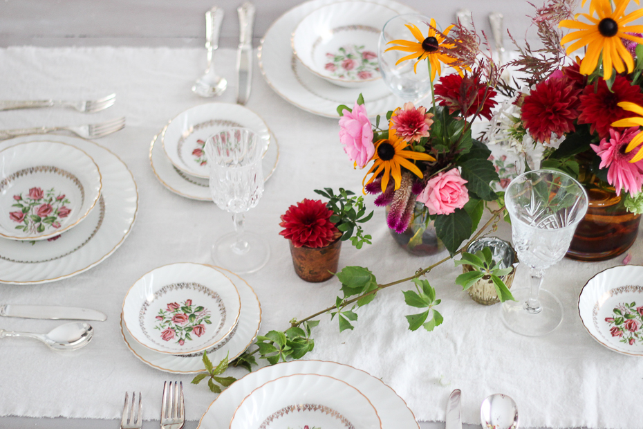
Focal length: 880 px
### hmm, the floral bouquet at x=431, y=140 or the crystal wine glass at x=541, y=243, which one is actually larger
The floral bouquet is bigger.

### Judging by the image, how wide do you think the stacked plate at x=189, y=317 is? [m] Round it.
Approximately 0.16 metres.

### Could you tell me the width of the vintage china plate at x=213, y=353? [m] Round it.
Around 0.14 metres, I'd say.

